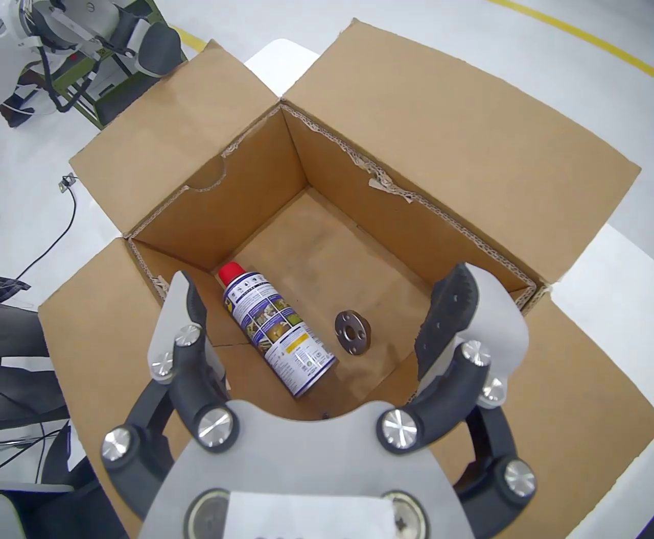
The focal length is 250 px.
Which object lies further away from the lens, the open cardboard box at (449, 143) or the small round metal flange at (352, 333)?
the small round metal flange
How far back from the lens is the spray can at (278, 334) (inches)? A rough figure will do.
11 in
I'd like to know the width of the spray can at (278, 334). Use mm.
64 mm
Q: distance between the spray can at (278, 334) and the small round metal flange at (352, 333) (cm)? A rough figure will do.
9 cm
